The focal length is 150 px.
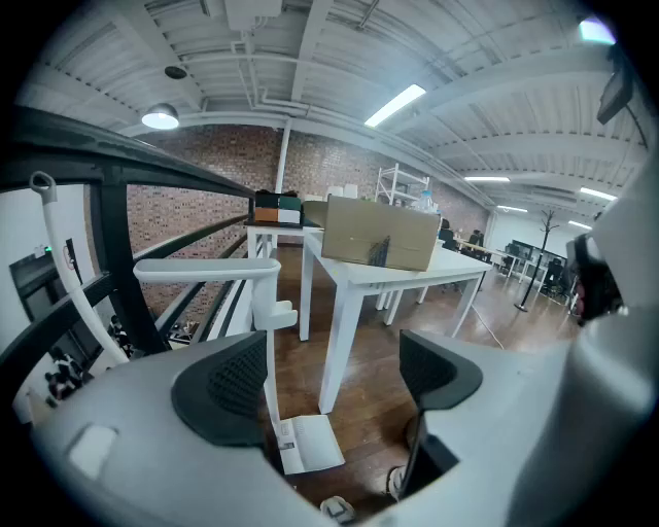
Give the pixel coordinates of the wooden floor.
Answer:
(375, 406)

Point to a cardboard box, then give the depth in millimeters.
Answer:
[379, 235], 307 millimeters

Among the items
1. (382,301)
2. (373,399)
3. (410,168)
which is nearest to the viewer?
(373,399)

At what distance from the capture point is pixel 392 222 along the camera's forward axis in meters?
0.298

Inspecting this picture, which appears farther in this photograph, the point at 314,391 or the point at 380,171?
the point at 380,171

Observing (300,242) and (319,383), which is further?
(300,242)

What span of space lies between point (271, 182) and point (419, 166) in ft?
12.633

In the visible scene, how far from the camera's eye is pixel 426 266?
32.2 centimetres

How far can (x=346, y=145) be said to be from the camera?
288.5cm

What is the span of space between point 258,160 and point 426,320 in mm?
3606

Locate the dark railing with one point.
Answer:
[110, 256]

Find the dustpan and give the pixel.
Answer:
(309, 445)

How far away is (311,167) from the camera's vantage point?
2821mm

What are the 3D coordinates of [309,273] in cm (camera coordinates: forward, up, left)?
(84.0, -6.6, 12.0)

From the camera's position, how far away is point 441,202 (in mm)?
4138

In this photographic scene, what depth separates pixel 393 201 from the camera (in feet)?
11.400

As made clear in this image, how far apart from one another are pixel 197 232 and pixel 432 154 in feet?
16.480

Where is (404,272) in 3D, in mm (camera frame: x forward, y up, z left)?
(326, -25, -162)

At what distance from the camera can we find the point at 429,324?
1338mm

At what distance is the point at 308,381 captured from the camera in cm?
72.4

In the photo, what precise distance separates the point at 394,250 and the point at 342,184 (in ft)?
10.706
